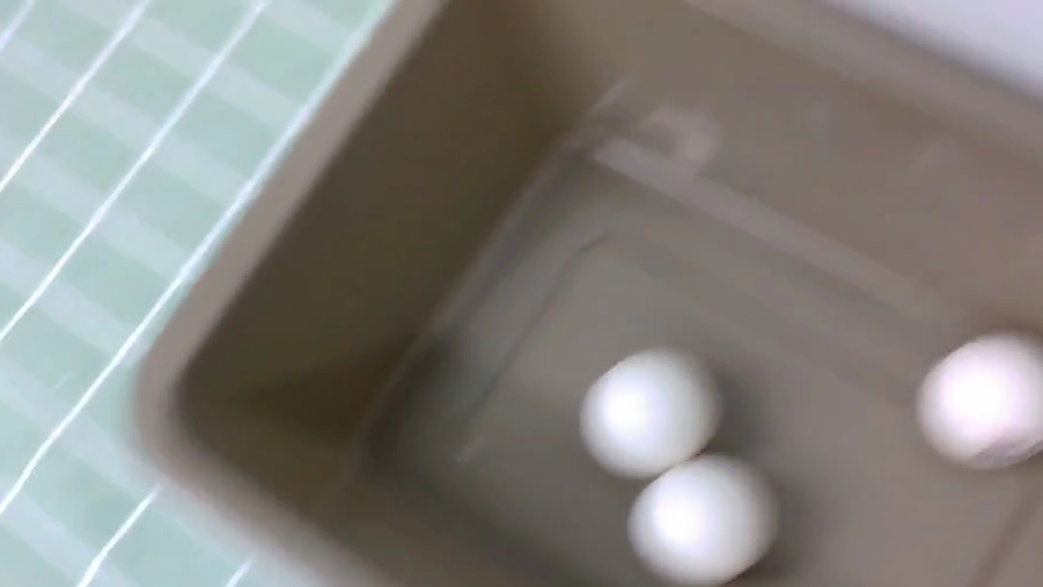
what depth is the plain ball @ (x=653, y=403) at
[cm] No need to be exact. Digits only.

33

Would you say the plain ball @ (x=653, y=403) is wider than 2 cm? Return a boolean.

True

